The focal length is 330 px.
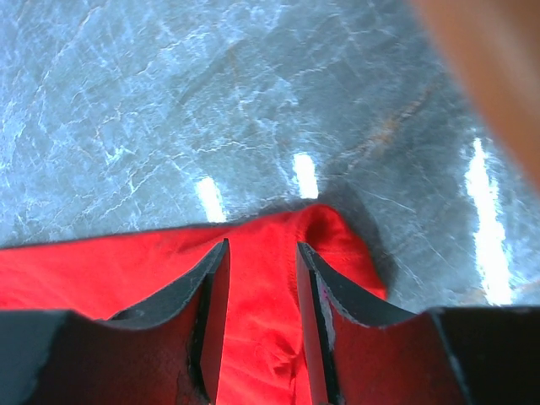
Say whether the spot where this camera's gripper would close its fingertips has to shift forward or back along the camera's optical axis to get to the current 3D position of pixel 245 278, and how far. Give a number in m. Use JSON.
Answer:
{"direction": "forward", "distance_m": 0.069}

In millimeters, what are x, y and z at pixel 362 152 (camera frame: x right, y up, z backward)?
(51, 28, -178)

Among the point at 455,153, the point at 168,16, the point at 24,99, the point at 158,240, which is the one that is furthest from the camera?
the point at 24,99

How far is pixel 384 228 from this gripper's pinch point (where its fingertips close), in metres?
0.077

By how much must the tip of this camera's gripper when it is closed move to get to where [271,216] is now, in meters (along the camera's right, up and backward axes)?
(0.004, 0.013, -0.051)

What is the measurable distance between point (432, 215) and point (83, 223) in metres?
0.298

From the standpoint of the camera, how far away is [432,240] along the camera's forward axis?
0.175 meters

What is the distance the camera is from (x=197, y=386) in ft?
0.251

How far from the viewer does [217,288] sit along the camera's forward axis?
0.339 ft

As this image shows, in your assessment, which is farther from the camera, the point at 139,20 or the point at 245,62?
the point at 139,20

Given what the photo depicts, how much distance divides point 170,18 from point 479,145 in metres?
0.192

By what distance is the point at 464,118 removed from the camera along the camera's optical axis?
0.153m

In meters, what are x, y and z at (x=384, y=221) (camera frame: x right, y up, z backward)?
(0.065, -0.010, -0.184)

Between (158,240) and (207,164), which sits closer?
(207,164)

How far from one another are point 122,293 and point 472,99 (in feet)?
0.972

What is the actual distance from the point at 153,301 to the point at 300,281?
0.227 feet

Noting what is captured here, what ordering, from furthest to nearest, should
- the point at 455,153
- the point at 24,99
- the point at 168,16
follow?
the point at 24,99, the point at 168,16, the point at 455,153

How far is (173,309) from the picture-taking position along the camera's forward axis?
3.01 inches

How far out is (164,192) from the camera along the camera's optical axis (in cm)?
25.3

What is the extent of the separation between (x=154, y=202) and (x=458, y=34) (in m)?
0.223

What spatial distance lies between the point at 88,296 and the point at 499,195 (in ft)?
1.135

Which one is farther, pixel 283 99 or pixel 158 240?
pixel 158 240

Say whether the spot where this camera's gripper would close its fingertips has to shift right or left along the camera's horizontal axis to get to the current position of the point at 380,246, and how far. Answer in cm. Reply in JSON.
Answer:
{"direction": "right", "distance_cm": 6.6}

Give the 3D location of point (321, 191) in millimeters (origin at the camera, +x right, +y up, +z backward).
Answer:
(32, 7, -196)

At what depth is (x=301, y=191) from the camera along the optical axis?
20.2 cm

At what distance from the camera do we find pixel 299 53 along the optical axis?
178 millimetres

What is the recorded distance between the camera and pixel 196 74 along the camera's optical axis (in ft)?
0.691
